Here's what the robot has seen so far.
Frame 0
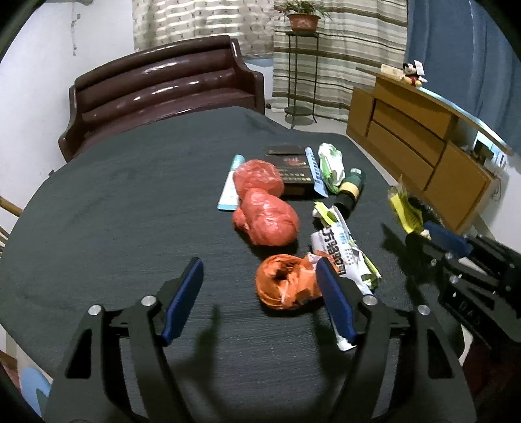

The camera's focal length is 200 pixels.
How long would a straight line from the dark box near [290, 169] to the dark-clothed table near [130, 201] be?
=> 20.9 cm
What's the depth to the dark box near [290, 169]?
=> 22.7 cm
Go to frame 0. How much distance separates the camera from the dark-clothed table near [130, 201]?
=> 22.4 cm
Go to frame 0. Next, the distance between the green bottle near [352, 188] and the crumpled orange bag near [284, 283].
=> 13.6 cm
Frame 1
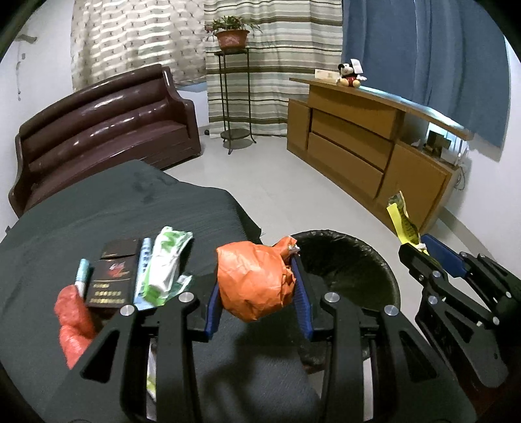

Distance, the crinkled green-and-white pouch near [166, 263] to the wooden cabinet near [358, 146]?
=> 110.1 cm
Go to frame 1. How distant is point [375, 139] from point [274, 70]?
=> 122.7 cm
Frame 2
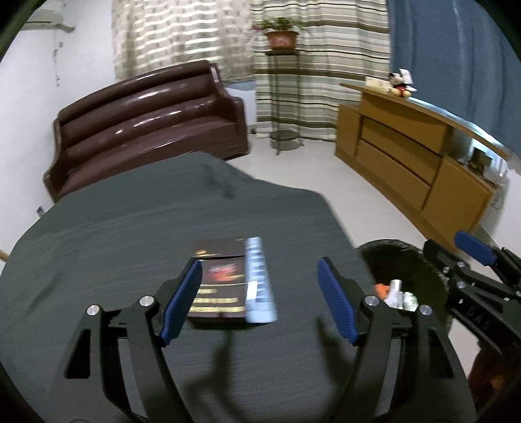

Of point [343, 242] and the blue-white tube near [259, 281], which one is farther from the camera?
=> Point [343, 242]
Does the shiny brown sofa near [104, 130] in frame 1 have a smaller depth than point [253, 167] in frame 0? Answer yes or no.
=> No
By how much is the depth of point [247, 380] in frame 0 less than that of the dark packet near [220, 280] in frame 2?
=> 6.4 cm
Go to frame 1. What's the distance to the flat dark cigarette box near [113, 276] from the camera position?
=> 14.8 cm
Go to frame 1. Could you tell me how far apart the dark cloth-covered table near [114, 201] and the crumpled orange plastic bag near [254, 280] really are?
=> 34.9 cm
